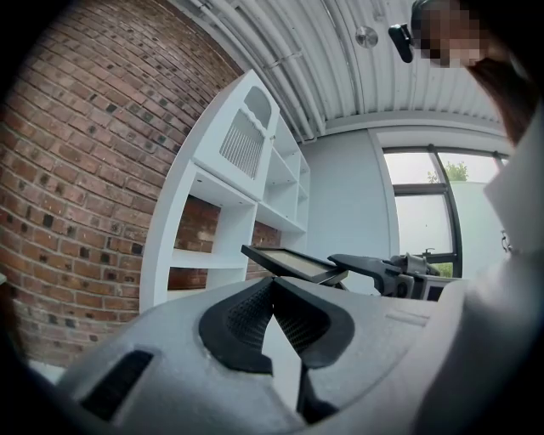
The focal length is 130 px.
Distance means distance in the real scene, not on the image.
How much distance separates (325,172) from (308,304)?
1611 mm

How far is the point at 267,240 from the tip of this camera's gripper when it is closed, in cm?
99.6

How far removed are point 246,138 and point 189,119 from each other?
1.295ft

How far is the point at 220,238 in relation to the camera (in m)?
0.55

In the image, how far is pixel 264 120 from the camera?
1.785 ft

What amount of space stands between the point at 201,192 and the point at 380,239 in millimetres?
1410

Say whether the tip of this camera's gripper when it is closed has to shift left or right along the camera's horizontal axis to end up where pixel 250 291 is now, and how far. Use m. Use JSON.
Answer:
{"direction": "left", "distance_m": 0.023}

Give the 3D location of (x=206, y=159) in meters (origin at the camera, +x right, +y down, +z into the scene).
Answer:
(-0.174, -0.148, 0.303)

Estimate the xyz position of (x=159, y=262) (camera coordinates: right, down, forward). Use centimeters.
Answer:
(-24.4, 10.4, 21.4)

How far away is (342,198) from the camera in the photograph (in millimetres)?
1260

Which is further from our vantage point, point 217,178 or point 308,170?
point 308,170

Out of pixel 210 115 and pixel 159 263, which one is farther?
pixel 210 115

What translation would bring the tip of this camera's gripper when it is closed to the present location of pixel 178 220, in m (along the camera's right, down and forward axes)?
(-0.227, -0.041, 0.148)

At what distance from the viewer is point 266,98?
560 millimetres

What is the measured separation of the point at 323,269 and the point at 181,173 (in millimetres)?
370

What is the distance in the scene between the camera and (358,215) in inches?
44.70

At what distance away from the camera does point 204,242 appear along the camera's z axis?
0.61m

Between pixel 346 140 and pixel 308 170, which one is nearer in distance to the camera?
pixel 308 170

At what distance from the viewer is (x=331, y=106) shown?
1323mm

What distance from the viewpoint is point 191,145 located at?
12.90 inches

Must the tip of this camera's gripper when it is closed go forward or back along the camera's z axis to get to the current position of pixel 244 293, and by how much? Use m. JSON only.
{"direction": "back", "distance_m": 0.032}

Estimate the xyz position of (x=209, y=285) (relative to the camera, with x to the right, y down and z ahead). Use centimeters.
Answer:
(-28.7, 32.4, 50.6)

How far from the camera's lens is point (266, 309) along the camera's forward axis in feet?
0.30

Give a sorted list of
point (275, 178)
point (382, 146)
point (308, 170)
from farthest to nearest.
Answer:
point (382, 146), point (308, 170), point (275, 178)

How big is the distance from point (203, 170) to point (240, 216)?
0.25 metres

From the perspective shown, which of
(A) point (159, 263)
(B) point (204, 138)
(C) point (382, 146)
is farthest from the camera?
(C) point (382, 146)

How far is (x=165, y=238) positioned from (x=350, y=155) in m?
1.81
